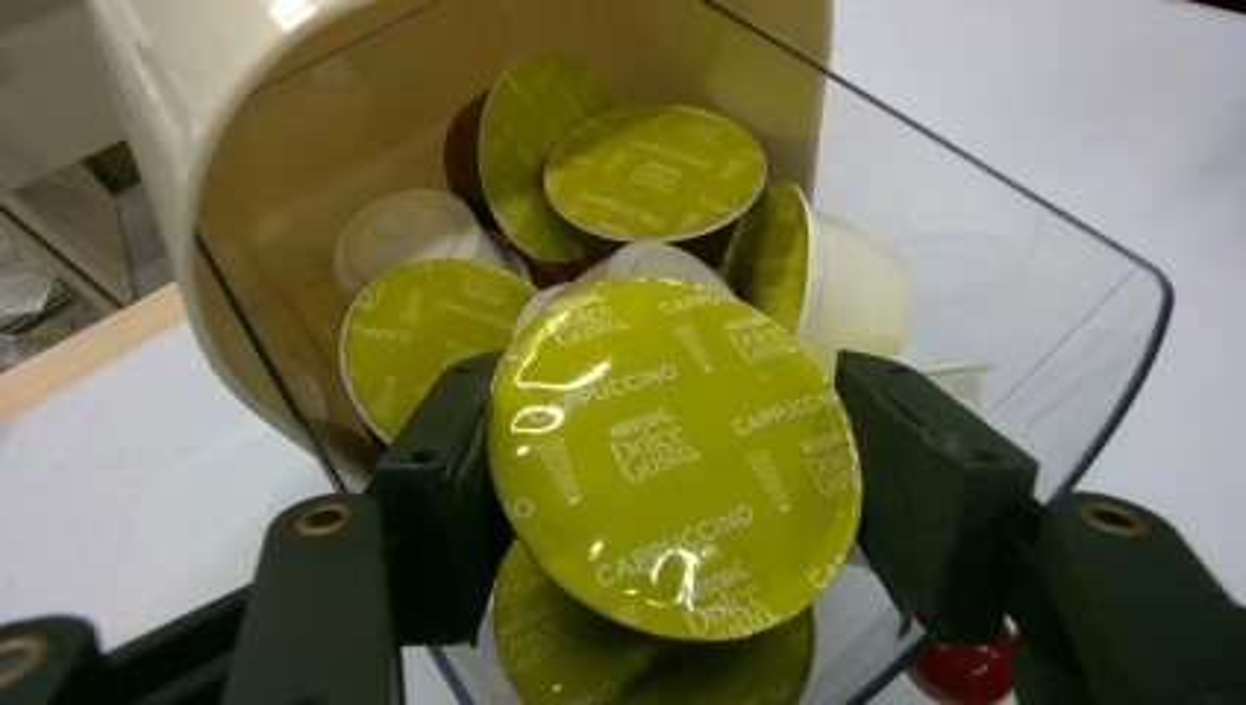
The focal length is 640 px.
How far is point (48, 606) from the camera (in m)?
0.28
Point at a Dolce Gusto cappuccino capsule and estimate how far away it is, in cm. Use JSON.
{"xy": [671, 447], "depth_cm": 8.2}
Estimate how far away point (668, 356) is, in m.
0.09
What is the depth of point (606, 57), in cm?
17.4
